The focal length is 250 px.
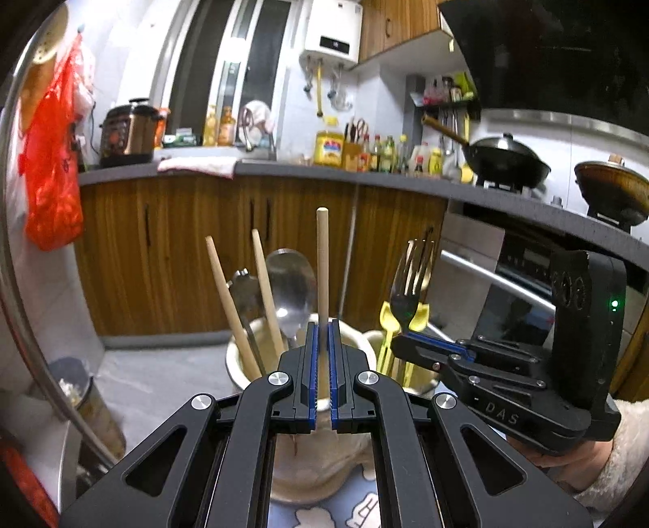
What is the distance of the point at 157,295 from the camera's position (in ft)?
2.706

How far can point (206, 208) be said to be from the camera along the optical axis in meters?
0.804

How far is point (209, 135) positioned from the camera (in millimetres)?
1161

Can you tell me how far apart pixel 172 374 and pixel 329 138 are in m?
1.387

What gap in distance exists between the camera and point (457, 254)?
0.598m

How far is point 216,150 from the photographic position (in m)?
1.192

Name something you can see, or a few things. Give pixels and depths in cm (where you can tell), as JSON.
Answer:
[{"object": "cream ceramic holder", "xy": [300, 459], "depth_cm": 10.9}, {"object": "steel spoon", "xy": [292, 284], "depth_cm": 15.2}, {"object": "grey countertop", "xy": [324, 173], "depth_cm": 92.1}, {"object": "wooden chopstick", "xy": [322, 260]}, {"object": "blue patterned mat", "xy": [357, 504]}]

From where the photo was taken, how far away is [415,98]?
112.6cm

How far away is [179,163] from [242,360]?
813mm

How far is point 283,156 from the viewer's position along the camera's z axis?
1256 millimetres

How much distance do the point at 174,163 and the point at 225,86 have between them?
3.109ft

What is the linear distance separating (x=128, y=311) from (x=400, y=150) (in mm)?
1541

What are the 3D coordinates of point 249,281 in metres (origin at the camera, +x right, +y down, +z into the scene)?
(-0.043, 0.007, 0.139)

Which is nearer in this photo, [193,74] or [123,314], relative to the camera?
[123,314]

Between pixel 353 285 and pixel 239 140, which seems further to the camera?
pixel 239 140

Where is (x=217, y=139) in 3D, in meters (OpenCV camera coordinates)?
(-0.616, -0.739, 1.201)

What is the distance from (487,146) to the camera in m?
0.596

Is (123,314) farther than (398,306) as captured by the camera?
Yes
